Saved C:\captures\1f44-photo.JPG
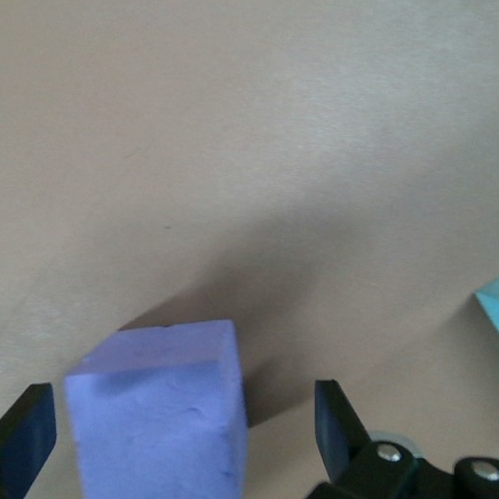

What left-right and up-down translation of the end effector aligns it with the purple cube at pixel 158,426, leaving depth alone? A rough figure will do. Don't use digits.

Ten millimetres to the left, then thirteen millimetres down

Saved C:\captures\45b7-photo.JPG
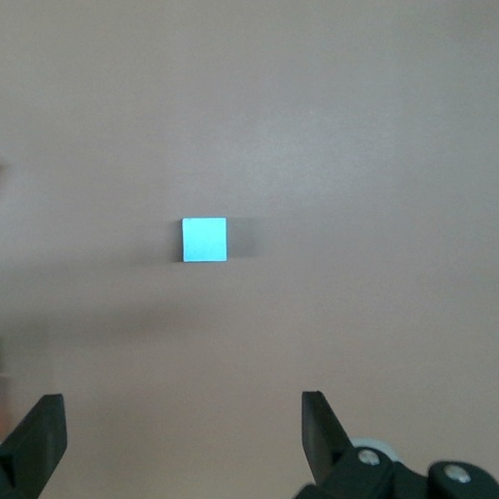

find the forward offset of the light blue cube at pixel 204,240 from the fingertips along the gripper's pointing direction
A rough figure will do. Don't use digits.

Three hundred eighty-nine millimetres

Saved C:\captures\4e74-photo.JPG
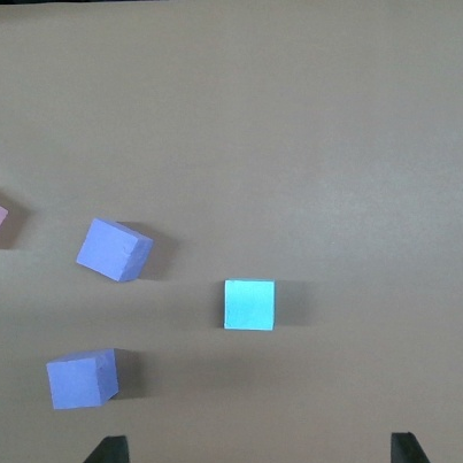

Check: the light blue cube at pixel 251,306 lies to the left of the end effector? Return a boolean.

True

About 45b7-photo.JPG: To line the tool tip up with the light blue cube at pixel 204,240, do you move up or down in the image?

Up

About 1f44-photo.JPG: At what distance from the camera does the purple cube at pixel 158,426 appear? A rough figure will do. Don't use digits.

One hundred sixty-one millimetres

